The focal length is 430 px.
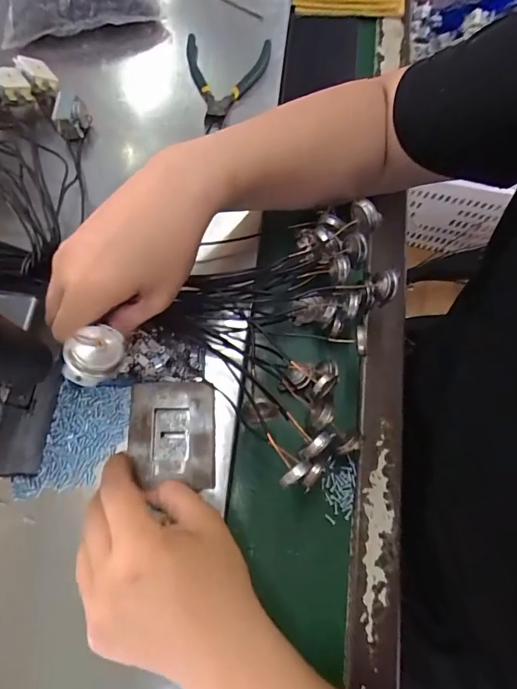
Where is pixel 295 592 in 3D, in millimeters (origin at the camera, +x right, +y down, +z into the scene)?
(27, 194, 337)

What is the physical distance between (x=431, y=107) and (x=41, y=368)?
1.072 feet

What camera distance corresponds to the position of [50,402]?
0.336m

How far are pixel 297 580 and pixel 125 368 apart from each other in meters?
0.218

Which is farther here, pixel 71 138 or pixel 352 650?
pixel 71 138

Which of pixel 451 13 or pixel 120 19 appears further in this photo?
pixel 451 13

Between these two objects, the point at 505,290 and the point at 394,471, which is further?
the point at 394,471

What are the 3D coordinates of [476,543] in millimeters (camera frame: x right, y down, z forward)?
(184, 170, 379)

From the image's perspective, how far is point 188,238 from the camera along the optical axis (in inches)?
10.33

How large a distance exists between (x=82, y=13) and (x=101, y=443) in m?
0.452

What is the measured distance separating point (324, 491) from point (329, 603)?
0.271 ft

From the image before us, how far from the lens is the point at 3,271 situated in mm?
335

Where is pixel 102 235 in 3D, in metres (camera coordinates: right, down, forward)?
(-0.097, -0.067, 0.253)

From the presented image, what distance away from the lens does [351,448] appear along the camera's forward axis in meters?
0.340

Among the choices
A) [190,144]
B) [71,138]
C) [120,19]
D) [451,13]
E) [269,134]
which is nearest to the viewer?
[190,144]

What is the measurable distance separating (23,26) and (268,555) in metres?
0.582

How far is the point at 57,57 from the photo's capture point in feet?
1.519

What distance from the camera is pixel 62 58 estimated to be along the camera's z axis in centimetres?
46.6

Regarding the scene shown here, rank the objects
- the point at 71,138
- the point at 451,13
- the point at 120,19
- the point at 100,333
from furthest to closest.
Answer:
the point at 451,13 → the point at 120,19 → the point at 71,138 → the point at 100,333

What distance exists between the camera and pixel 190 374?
35.0cm

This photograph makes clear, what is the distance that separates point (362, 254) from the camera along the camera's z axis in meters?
0.348

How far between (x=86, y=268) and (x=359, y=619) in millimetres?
319

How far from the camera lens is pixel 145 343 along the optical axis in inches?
13.88
